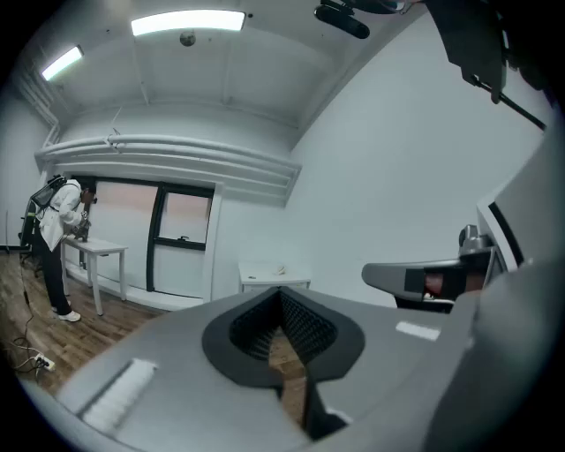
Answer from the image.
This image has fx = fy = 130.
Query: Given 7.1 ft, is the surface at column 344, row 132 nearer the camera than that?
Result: Yes.
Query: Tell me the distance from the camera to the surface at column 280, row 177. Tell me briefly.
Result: About 6.7 ft from the camera.
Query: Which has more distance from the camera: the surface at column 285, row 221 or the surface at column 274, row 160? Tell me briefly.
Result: The surface at column 285, row 221 lies farther out.
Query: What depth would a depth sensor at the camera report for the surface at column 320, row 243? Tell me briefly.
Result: Approximately 3.8 ft.
